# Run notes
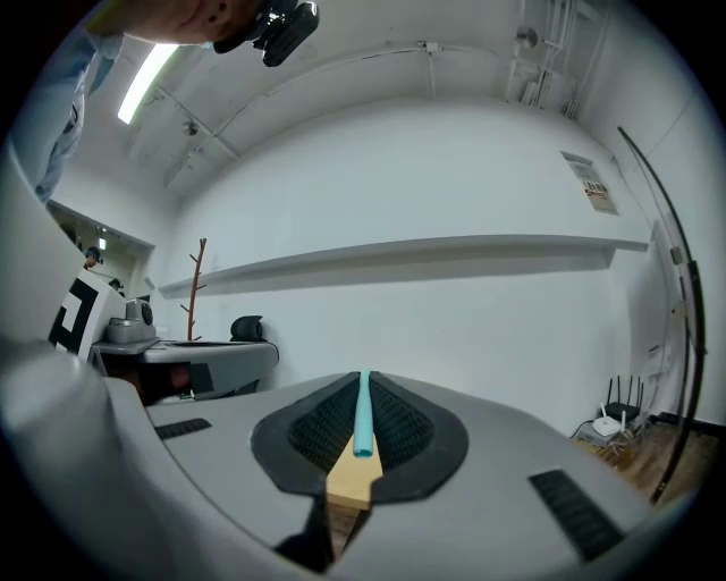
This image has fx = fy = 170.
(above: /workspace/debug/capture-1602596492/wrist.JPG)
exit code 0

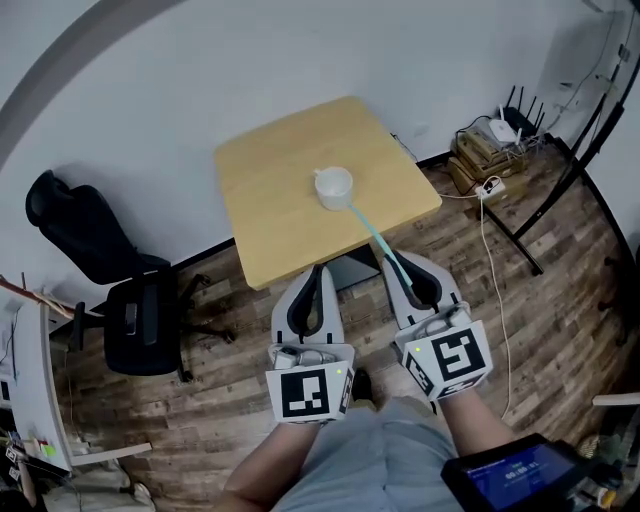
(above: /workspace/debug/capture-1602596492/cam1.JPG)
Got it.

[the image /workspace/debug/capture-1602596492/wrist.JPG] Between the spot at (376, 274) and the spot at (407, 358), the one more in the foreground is the spot at (407, 358).
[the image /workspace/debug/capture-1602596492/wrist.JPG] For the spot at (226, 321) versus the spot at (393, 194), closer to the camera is the spot at (393, 194).
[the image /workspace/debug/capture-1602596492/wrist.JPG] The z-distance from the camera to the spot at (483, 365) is 70.9cm.
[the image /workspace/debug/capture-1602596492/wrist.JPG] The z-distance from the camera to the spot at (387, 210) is 84.9cm.
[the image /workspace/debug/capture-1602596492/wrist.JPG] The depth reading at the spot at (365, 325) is 90.6cm.
